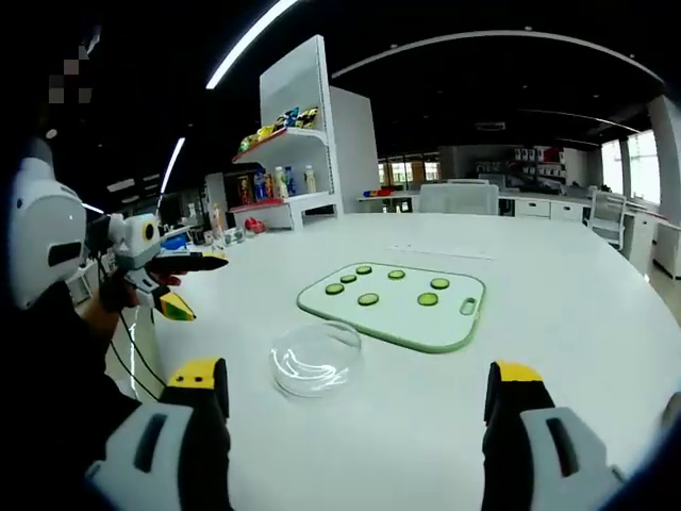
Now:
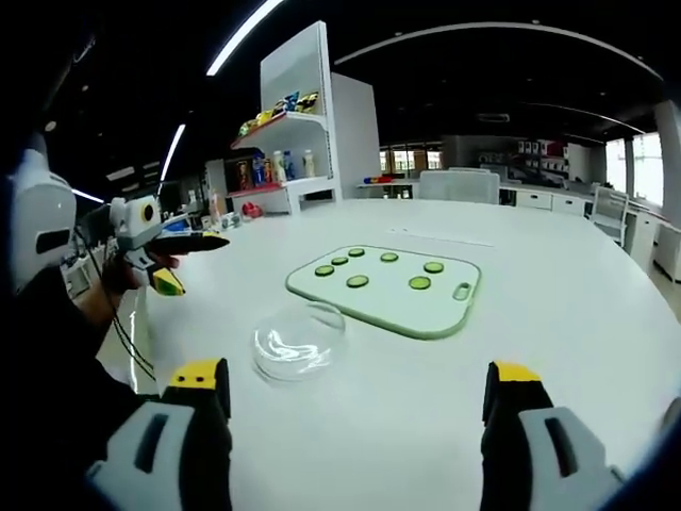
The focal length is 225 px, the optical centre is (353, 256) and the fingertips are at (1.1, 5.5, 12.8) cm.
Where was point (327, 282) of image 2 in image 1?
[338, 300]
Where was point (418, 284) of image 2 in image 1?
[426, 301]
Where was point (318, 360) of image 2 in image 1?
[335, 378]
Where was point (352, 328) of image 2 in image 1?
[368, 346]
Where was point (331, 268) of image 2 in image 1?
[341, 286]
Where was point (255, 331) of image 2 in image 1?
[273, 351]
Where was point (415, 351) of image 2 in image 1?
[425, 366]
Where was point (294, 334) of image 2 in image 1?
[311, 353]
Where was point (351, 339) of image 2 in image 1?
[367, 356]
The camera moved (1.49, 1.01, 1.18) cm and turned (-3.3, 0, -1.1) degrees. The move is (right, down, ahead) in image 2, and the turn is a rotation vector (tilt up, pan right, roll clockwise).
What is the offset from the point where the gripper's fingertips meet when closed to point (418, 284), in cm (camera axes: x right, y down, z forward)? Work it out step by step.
In image 1: (426, 301)
Lens distortion: small
Corrected for the turn = (426, 301) rotated by (3.3, 0, 1.1) degrees = (425, 289)
Shift in x = 425 − 418 = 7 px, too small to triangulate
Depth by eye ≈ 30.3 cm
Right of the camera ≈ 9.1 cm
Down from the camera ≈ 3.9 cm
From the fingertips = (right, down, depth) − fingertips = (9.1, 3.9, 30.3) − (1.1, 5.5, 12.8) = (8.0, -1.6, 17.5) cm
Between the fingers? no
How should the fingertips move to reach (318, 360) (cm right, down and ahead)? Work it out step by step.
In image 1: (335, 378)
Lens distortion: too large to triangulate
Depth by eye ≈ 20.2 cm
Right of the camera ≈ -3.4 cm
Down from the camera ≈ 10.2 cm
From the fingertips = (right, down, depth) − fingertips = (-3.4, 10.2, 20.2) − (1.1, 5.5, 12.8) = (-4.5, 4.7, 7.4) cm
Between the fingers? no
